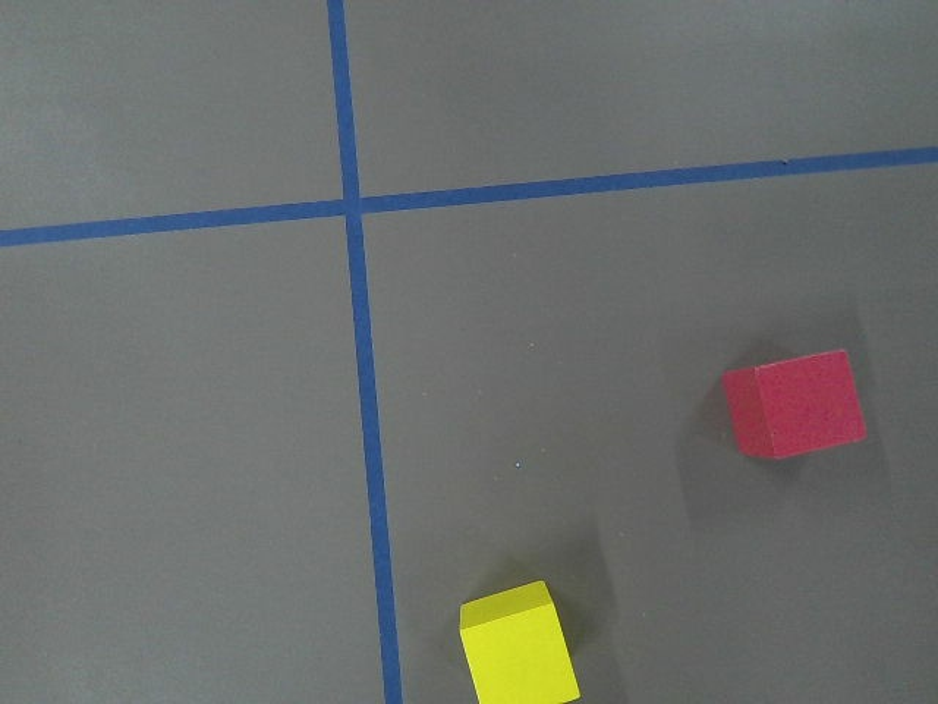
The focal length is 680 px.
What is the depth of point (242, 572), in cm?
39.8
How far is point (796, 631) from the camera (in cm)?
39.8
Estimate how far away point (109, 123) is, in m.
0.419
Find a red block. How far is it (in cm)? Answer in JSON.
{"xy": [793, 407], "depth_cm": 35.9}
